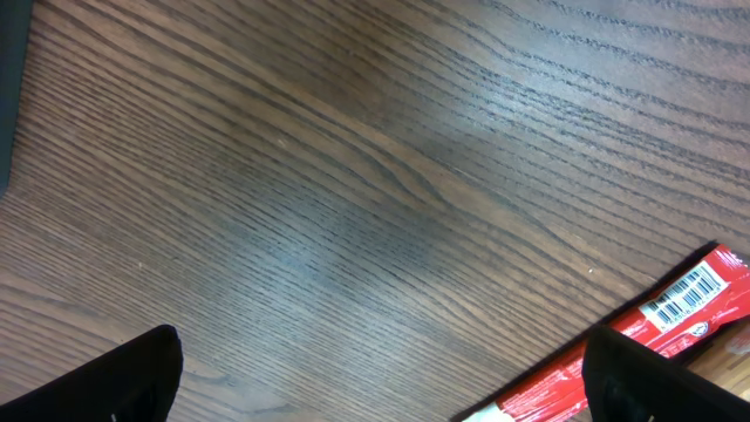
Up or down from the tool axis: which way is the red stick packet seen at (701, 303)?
down

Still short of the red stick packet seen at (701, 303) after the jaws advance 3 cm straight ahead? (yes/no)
Yes

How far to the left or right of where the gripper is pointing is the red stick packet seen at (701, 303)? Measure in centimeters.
right: 14.2

